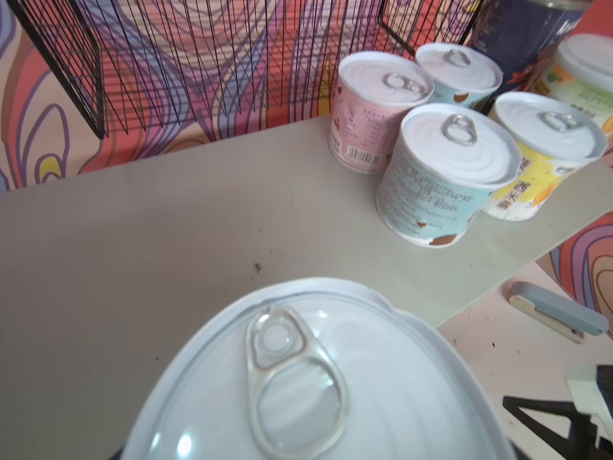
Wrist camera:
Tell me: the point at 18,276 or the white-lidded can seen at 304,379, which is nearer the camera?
the white-lidded can seen at 304,379
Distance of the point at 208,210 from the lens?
approximately 0.194 meters
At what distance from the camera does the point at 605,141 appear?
approximately 0.168 meters
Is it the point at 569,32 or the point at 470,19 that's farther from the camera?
the point at 470,19
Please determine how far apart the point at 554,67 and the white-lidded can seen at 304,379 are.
approximately 0.283 meters
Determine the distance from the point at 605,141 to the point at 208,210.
approximately 0.282 meters
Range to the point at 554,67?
approximately 0.196 meters
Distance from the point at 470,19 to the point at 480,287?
approximately 0.261 meters
